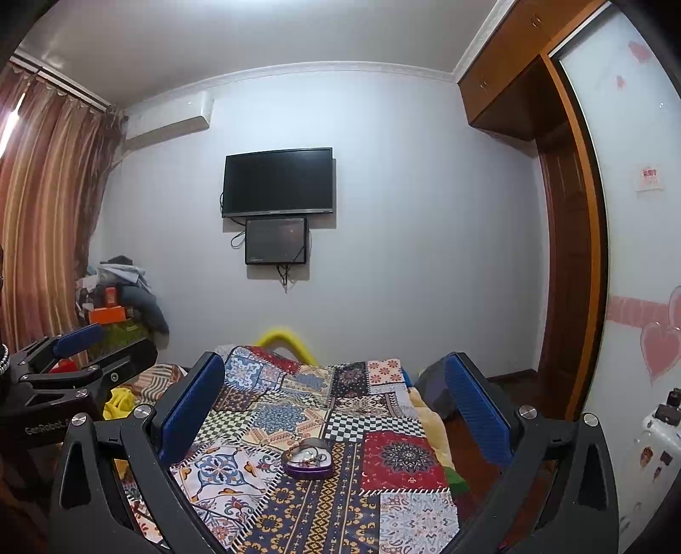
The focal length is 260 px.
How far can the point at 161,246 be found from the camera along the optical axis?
164.2 centimetres

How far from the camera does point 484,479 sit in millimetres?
849

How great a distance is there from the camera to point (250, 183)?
154.1cm

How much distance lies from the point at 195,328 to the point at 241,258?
0.625 metres

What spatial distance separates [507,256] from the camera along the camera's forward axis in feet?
5.330

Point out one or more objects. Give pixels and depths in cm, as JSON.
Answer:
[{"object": "patchwork bed cover", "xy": [383, 460], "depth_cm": 41.5}]

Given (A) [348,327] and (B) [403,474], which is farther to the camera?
(A) [348,327]

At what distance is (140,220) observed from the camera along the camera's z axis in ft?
5.337

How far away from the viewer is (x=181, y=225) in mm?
1633

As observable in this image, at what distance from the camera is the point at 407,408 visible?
716mm

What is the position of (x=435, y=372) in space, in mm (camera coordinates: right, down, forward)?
(656, 572, 1511)

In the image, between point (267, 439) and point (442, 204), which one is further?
point (442, 204)

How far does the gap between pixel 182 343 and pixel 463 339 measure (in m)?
2.047

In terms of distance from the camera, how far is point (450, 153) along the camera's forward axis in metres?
1.578

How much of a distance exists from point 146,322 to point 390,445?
180.8 cm

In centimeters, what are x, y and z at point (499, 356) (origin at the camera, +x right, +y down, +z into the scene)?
(130.2, 58.1, 168.6)

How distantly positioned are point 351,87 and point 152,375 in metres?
2.225

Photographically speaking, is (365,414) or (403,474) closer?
(403,474)
